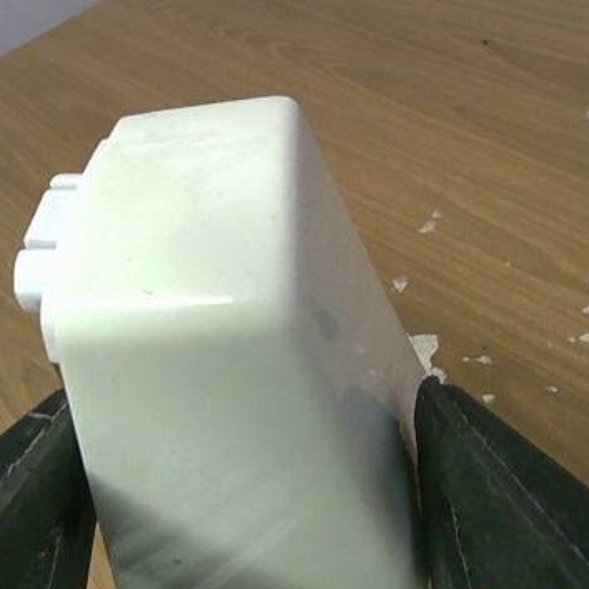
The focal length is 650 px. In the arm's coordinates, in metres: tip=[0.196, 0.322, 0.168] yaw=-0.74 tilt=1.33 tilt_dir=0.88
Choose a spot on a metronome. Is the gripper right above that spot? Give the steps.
Metronome: at (222, 351)
Going straight down, the gripper lands at: (258, 426)
Offset right in the picture ≈ 0.002 m
Offset up in the picture ≈ -0.010 m, after correcting for the viewing angle (in raw pixels, the point is above the landing spot)
Picture right, in the arm's axes = (cos(yaw), sin(yaw)) = (cos(-0.74), sin(-0.74)) = (0.738, -0.674)
Picture up, in the arm's axes = (-sin(yaw), cos(yaw)) = (0.674, 0.738)
Move = offset right × picture right + offset up × picture up = 0.002 × (0.738, -0.674) + (-0.010) × (0.674, 0.738) = (-0.005, -0.009) m
Goal = tip + move = (0.196, 0.322) + (-0.005, -0.009) = (0.191, 0.313) m
Length of the move = √((-0.005)² + (-0.009)²) = 0.010 m
Lined up (within 0.02 m)? 0.010 < 0.02, so yes
